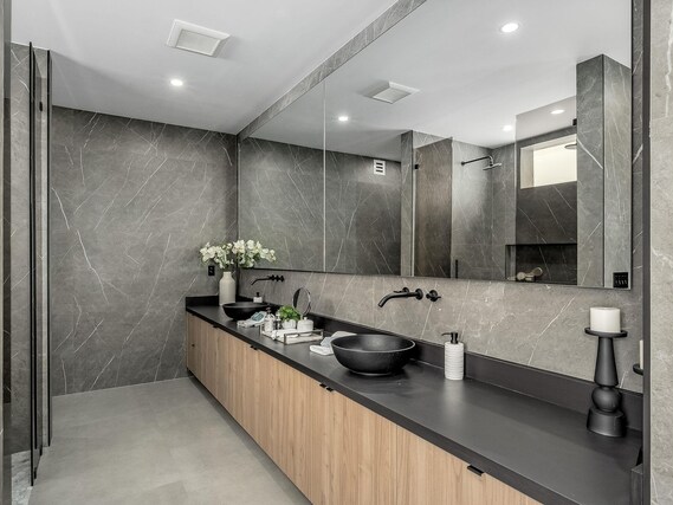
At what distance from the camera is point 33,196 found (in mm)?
2564

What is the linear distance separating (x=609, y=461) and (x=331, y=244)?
2138 millimetres

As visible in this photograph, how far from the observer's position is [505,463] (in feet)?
3.56

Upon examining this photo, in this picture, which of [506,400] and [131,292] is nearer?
[506,400]

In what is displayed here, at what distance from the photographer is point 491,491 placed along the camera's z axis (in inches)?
44.0

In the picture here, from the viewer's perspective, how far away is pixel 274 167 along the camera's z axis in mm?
3796

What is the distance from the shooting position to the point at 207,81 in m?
3.23

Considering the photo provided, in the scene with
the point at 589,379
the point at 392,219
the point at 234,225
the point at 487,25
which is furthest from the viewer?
the point at 234,225

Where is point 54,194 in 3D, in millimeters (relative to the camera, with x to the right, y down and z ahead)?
(-2591, -533, 3773)

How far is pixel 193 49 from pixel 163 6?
41cm

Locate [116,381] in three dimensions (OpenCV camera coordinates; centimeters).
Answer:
(-217, 127, 406)

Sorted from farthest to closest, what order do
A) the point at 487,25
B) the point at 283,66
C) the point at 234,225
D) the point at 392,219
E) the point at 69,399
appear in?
the point at 234,225 → the point at 69,399 → the point at 283,66 → the point at 392,219 → the point at 487,25

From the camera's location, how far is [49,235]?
9.34 feet

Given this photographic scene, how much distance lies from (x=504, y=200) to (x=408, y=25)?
1.13 metres

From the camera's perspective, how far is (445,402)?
5.05 feet

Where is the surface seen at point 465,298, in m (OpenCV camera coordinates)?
(0.59, 0.21, 1.92)

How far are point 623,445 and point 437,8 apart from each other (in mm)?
1944

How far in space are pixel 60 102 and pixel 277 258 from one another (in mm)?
2385

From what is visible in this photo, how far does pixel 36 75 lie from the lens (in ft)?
8.74

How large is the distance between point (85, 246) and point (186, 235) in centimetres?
93

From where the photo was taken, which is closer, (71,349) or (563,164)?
(563,164)

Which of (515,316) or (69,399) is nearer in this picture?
(515,316)

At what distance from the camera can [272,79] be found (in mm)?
3229
